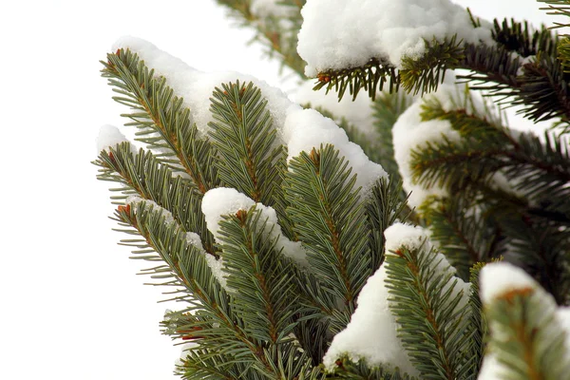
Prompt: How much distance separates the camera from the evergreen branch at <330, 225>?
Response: Around 443 mm.

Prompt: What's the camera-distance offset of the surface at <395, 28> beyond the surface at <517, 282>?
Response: Around 196 mm.

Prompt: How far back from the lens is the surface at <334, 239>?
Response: Around 443 mm.

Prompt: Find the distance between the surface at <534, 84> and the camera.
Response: Around 499 mm.

